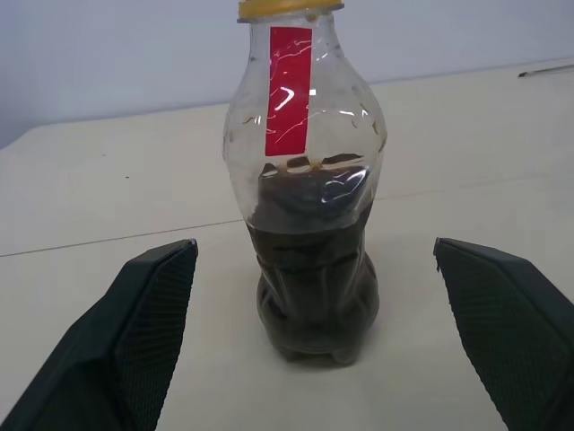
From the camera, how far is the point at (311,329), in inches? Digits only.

5.6

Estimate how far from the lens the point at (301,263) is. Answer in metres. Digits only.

0.126

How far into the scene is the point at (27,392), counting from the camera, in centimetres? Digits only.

5.4

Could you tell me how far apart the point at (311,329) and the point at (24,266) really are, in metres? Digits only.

0.223

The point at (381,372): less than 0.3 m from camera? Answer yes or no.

yes

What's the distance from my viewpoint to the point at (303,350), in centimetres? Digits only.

14.9

